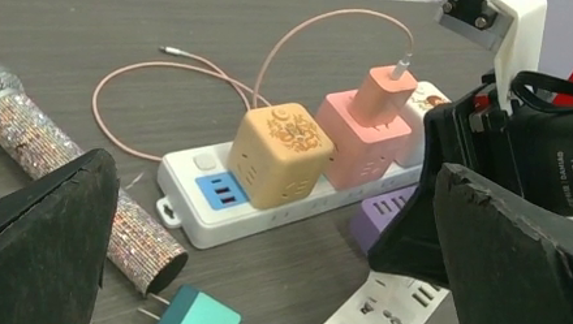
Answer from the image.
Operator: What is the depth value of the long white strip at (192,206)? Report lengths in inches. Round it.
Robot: 17 inches
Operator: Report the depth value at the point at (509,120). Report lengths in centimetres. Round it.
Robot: 28 centimetres
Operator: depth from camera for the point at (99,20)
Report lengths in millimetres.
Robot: 601 millimetres
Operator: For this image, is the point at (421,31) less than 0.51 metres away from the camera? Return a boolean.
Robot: False
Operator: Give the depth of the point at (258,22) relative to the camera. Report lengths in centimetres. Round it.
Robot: 71 centimetres
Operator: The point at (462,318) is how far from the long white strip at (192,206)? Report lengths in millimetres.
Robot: 310 millimetres
